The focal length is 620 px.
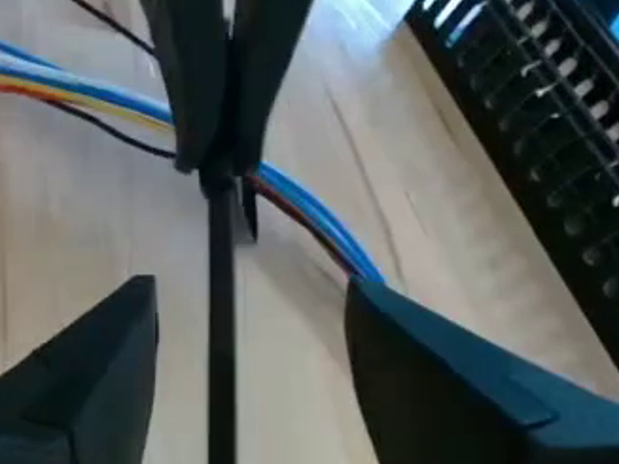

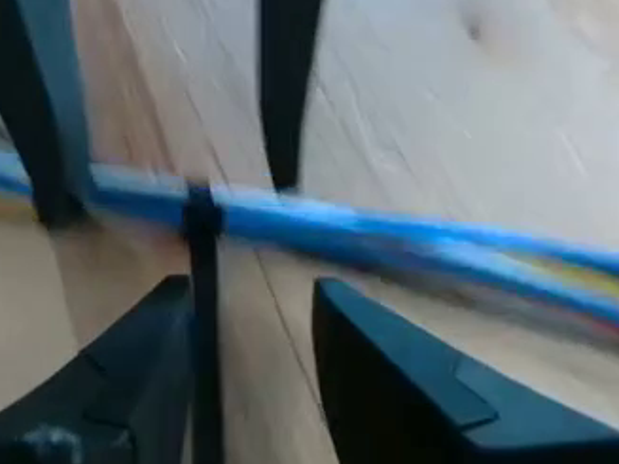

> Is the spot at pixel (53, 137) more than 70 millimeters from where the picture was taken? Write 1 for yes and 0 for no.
1
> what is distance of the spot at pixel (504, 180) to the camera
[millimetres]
139
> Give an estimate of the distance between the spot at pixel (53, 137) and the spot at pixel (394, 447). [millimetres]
66
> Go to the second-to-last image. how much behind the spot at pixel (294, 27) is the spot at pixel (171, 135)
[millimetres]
94
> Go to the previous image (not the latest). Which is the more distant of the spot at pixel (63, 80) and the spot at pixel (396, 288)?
spot at pixel (396, 288)
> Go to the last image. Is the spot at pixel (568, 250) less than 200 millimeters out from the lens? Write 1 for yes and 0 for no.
1
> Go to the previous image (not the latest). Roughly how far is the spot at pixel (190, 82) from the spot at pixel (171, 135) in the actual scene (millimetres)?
103
